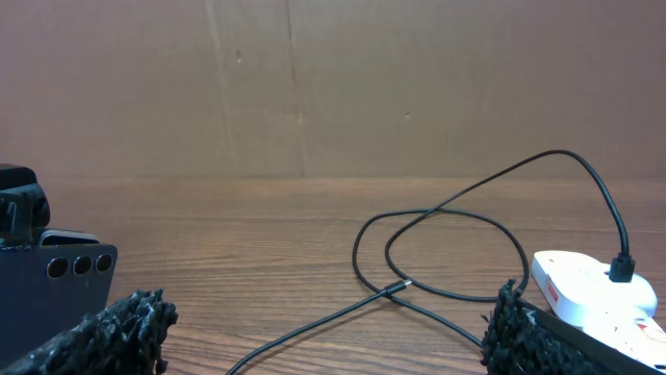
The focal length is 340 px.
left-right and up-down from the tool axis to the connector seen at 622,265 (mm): right 229 / down 94
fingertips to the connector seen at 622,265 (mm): 286
